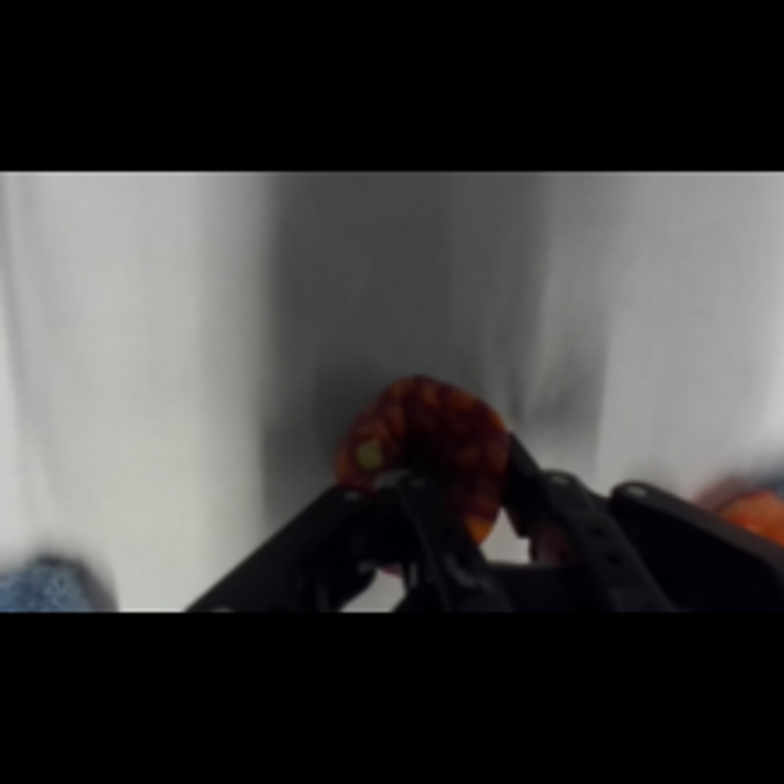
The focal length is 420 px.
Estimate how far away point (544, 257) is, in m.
0.172
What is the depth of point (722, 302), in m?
0.182
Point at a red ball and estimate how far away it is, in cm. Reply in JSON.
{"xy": [425, 446], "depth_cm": 14.0}
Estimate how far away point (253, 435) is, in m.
0.171
